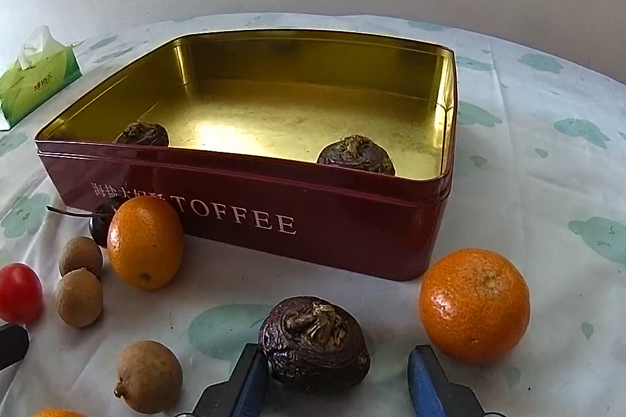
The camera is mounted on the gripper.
1. How wide is the dark wrinkled fruit at pixel [313, 344] from the gripper's point of view? Use millimetres. Just the number.
34
2. Quick one: depth of the dark wrinkled fruit at pixel [313, 344]? Use millimetres. Just the number.
108
